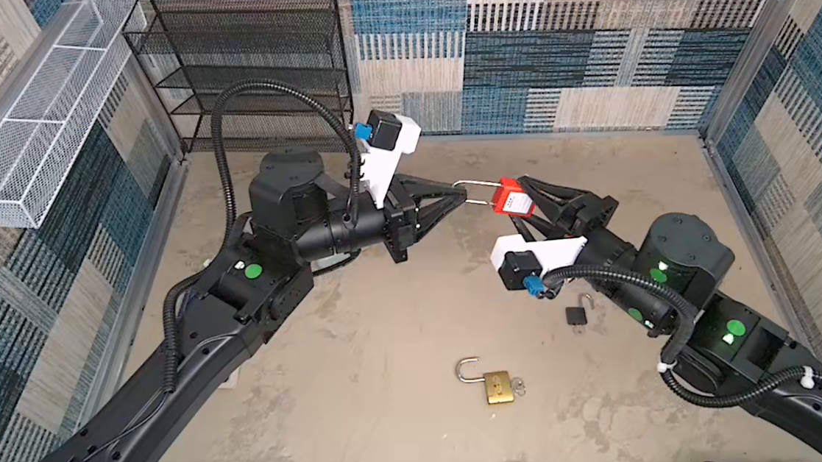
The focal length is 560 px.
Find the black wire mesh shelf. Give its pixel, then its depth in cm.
(195, 39), 106.2 cm
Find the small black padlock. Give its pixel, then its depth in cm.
(580, 314), 95.3 cm
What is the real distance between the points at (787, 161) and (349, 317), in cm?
85.2
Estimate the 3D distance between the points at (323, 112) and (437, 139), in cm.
76.4
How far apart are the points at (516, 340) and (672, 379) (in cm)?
43.8
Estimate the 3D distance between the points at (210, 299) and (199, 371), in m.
0.063
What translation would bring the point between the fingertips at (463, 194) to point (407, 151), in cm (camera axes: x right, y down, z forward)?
-6.1, -4.3, -7.0
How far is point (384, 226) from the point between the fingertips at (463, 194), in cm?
10.4
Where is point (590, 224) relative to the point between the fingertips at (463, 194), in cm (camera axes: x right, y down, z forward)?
12.3, 2.9, -6.7
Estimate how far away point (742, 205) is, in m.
1.178
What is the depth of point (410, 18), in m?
1.057
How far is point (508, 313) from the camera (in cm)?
95.6
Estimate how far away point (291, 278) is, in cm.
51.6
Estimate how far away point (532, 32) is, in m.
1.091
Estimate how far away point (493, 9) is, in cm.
105.3
